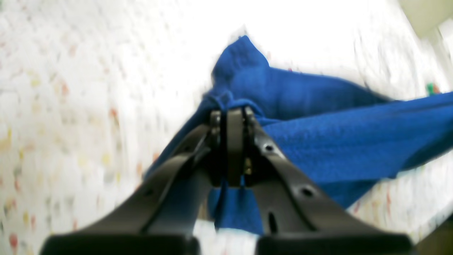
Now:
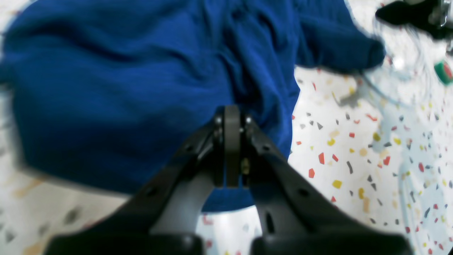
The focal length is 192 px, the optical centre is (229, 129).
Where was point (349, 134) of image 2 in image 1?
hidden
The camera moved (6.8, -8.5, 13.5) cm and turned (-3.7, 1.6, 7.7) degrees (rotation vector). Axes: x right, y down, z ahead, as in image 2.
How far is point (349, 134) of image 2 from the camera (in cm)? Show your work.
Same point in image 1: hidden, so can't triangulate
Estimated depth ≈ 25.0 cm
